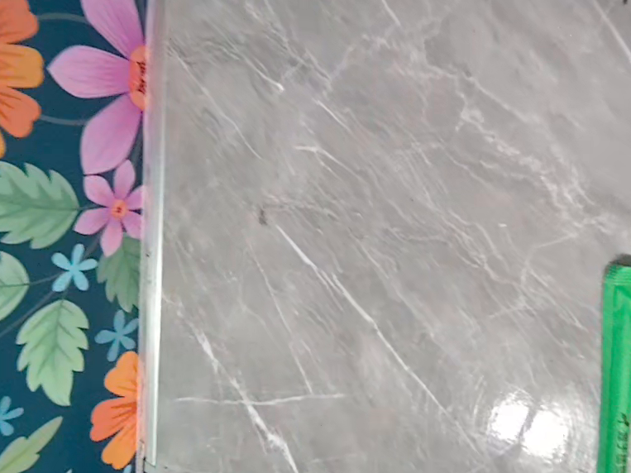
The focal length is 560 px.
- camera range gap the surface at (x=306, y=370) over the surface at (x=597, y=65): 109 millimetres
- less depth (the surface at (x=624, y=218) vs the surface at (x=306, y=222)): the surface at (x=624, y=218)
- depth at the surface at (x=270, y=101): 287 millimetres
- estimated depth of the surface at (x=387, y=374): 269 millimetres
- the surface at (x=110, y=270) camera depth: 430 millimetres
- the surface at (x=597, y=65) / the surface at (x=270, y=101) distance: 157 millimetres
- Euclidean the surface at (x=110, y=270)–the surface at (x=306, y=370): 199 millimetres
